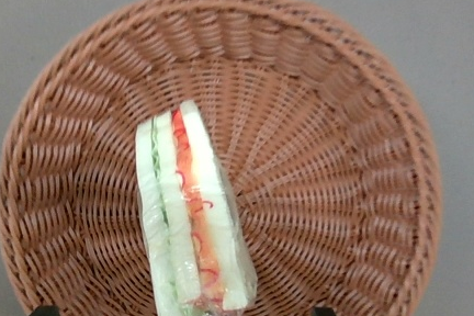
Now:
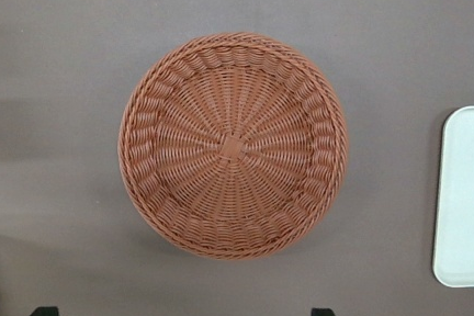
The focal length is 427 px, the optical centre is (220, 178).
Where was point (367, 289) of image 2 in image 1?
out of view
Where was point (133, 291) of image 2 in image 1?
out of view
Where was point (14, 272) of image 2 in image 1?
out of view
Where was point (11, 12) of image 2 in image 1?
out of view
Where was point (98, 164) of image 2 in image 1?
out of view
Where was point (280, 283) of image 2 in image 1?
out of view
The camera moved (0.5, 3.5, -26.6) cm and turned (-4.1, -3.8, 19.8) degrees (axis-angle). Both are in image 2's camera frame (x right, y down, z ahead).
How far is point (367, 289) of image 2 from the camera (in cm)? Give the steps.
Match in image 1: out of view, so can't triangulate
Depth by eye ≈ 63.8 cm
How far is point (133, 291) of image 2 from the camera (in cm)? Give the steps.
Match in image 1: out of view, so can't triangulate
Depth by eye ≈ 64.4 cm
